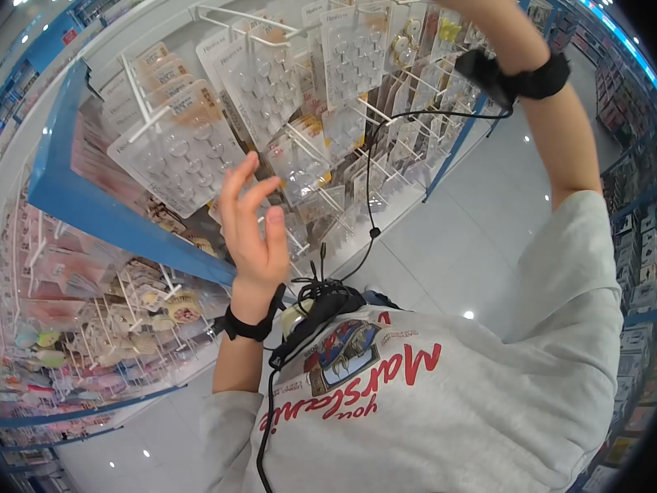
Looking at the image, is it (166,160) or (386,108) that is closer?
(166,160)

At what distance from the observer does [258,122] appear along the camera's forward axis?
34.2 centimetres

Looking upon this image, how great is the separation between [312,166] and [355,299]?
317 millimetres

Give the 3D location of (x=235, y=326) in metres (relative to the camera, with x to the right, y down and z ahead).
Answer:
(-0.112, 0.099, 0.283)

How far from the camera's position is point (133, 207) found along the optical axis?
13.99 inches

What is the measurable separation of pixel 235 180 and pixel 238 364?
232 millimetres

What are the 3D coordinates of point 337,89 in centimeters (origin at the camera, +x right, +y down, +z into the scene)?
(2.0, -26.7, 37.1)

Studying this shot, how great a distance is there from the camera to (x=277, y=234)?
0.220 m

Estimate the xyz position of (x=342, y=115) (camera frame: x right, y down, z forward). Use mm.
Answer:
(36, -298, 521)

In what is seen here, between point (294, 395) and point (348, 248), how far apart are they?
1.070 meters

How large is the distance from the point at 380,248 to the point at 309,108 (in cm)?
105.2

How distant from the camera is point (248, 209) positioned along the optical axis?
199 mm

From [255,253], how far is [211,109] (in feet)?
0.606

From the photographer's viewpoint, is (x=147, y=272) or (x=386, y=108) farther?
(x=386, y=108)

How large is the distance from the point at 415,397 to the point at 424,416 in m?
0.024

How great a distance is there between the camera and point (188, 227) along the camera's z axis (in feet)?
1.726

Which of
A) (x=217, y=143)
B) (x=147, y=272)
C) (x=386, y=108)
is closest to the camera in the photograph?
(x=217, y=143)

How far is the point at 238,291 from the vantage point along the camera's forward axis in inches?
10.84

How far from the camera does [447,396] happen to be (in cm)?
16.5

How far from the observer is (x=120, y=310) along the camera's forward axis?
0.409 m

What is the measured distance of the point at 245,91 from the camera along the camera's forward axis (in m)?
0.280

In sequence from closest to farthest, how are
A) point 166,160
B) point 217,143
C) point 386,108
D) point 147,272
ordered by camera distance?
point 166,160 < point 217,143 < point 147,272 < point 386,108

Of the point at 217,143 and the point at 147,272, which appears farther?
the point at 147,272
